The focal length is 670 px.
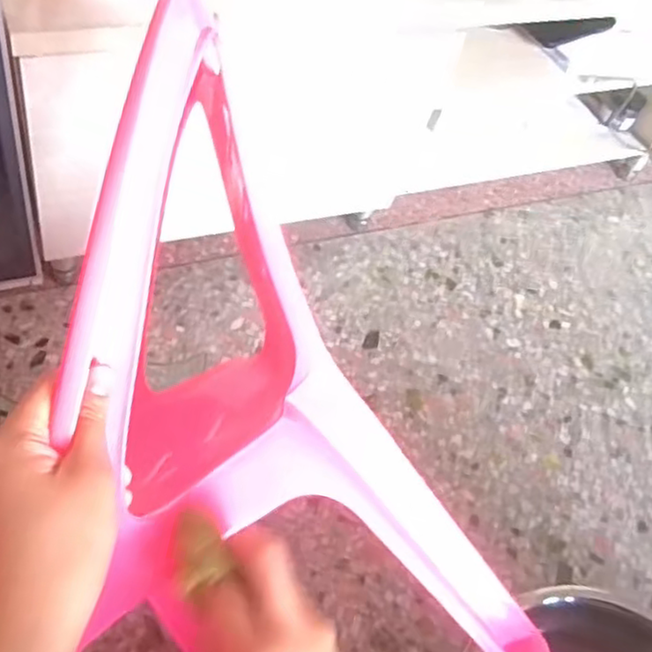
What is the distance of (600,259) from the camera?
4.212ft

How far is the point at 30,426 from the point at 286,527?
0.597 meters

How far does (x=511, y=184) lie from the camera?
1343 mm

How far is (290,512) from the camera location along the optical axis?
0.857 m

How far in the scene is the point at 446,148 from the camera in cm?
123.7

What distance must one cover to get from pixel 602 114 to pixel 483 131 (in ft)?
0.850

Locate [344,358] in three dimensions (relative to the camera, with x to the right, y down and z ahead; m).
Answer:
(0.026, 0.049, 1.021)

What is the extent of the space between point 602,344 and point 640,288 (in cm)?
16.4

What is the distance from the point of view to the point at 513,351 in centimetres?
111.0

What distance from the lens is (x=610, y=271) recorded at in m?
1.268

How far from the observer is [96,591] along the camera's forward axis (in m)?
0.274

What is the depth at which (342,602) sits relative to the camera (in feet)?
2.682

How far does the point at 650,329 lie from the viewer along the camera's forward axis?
3.951 feet

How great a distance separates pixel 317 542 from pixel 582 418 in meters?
0.470

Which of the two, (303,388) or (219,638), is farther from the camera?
(303,388)

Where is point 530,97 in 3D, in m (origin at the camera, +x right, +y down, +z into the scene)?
(0.365, -0.412, 1.277)

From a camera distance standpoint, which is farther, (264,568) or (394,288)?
(394,288)

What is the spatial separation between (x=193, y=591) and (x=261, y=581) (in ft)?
0.133

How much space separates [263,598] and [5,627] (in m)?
0.128

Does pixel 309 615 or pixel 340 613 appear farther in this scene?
pixel 340 613

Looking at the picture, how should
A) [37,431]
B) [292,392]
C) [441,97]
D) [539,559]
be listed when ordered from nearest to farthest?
1. [37,431]
2. [292,392]
3. [539,559]
4. [441,97]

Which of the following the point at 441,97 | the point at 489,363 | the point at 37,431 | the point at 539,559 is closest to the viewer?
the point at 37,431

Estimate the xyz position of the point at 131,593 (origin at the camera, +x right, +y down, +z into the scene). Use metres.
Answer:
(-0.108, 0.149, 0.361)
